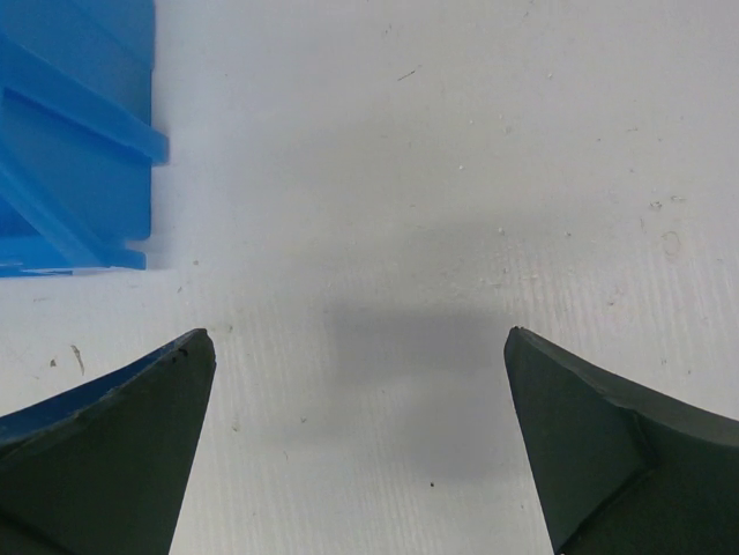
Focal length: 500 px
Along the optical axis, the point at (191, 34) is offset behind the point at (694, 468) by 8.3 inches.
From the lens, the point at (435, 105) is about 9.9 inches away.
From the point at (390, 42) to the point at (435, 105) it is 1.7 inches.
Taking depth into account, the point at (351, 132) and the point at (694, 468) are 8.7 inches apart.
